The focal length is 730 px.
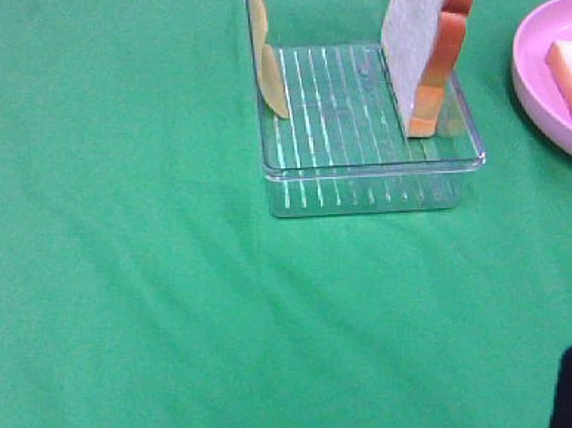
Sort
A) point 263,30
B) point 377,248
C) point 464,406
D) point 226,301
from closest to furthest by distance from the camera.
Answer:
point 464,406, point 226,301, point 377,248, point 263,30

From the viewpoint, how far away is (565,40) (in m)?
0.55

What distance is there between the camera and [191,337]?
1.325 feet

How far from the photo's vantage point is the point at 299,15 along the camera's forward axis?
59.4 centimetres

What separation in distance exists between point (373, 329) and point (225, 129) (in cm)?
18.3

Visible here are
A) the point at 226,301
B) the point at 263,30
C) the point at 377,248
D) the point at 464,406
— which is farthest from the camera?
the point at 263,30

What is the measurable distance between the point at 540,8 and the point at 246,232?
29.6cm

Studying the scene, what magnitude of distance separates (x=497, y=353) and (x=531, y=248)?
8.1 centimetres

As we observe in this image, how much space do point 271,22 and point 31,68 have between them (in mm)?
190

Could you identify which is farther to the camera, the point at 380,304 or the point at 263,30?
the point at 263,30

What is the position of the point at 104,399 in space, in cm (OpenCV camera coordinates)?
(-9.5, 9.7, 37.9)

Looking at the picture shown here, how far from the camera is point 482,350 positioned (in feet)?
1.34

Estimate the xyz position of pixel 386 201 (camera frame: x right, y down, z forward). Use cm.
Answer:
(6.5, -0.8, 47.2)

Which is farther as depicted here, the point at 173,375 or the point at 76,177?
the point at 76,177

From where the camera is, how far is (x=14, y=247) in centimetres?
43.7

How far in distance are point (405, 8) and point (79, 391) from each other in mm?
325

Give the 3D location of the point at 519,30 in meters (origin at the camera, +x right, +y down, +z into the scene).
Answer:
(0.171, -0.135, 0.546)

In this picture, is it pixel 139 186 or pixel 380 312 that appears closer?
pixel 380 312

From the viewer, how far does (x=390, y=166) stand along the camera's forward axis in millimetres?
444

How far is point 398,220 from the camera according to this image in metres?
0.46

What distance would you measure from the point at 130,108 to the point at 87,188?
7.9 cm

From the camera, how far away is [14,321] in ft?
1.33

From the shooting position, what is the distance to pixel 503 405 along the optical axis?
1.271 feet
